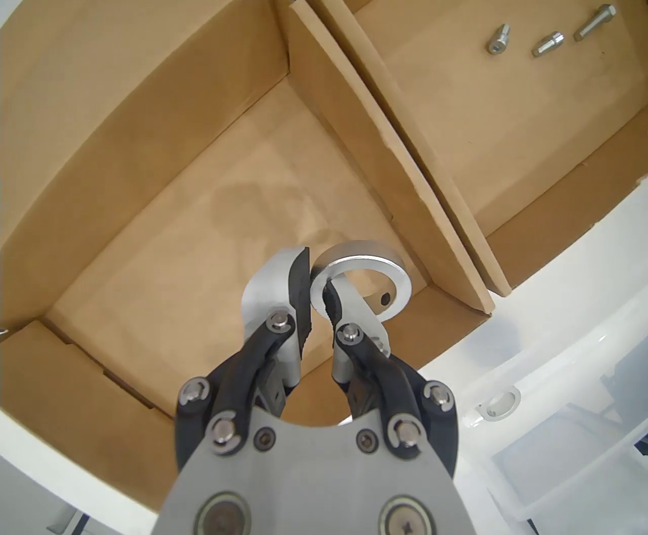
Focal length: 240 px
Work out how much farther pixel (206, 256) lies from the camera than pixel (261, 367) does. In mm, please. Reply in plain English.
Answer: The depth of pixel (206, 256) exceeds that of pixel (261, 367) by 123 mm.
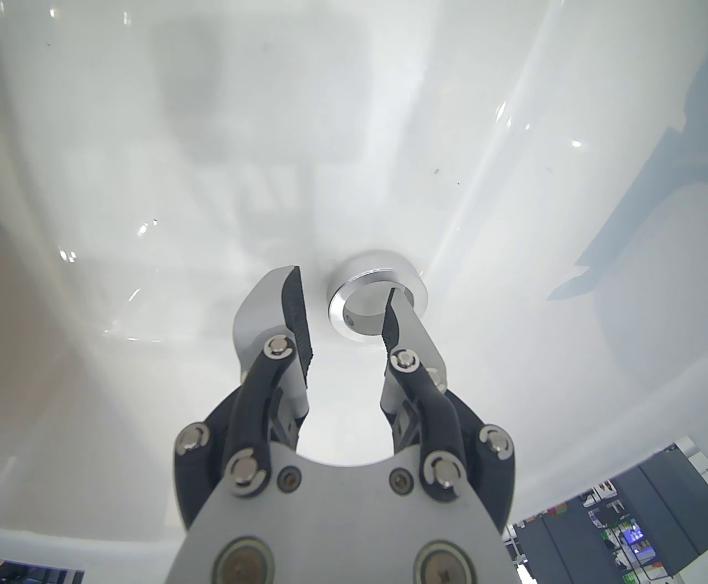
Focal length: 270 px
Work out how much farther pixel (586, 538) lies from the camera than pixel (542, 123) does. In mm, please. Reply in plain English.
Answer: The depth of pixel (586, 538) exceeds that of pixel (542, 123) by 3518 mm.
